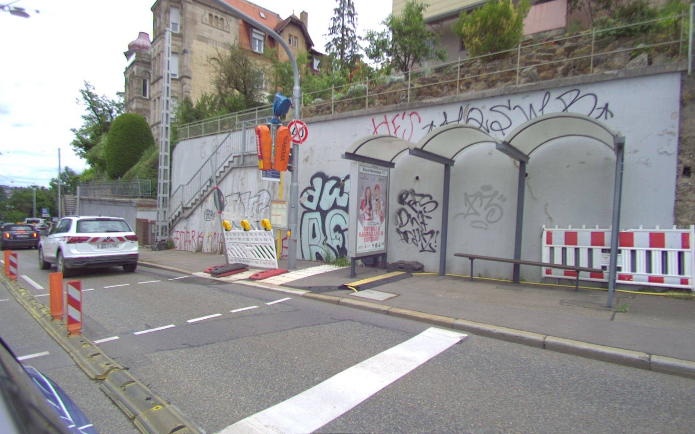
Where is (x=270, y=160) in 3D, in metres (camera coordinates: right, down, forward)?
(-1.70, -1.29, 8.59)

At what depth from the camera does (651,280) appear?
593 centimetres

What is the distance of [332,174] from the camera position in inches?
405

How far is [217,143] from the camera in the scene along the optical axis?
1701 centimetres

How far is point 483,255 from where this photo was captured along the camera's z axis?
7636mm

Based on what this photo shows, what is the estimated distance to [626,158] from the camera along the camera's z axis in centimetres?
495

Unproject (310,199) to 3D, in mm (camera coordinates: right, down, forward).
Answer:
(-950, -466, 10708)

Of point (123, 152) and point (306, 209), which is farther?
point (123, 152)

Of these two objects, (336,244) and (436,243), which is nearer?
(436,243)

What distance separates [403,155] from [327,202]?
2.60 m

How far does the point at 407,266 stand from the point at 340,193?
293cm

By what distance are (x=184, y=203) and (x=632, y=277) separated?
1491cm

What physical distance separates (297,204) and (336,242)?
1.93 meters

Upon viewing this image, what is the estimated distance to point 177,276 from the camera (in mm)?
10024

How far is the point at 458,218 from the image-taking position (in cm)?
799

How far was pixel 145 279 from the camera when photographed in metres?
9.54

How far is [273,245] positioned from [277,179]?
2750 mm

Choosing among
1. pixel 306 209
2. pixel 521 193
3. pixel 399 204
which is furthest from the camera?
pixel 306 209

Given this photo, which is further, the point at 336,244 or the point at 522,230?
the point at 336,244

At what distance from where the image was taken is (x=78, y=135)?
159 ft

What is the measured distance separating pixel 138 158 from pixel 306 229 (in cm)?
1761

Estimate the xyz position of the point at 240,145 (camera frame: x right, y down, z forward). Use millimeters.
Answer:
(-3626, -2450, 12946)

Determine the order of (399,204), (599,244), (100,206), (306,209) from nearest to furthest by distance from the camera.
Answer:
(599,244) → (399,204) → (306,209) → (100,206)
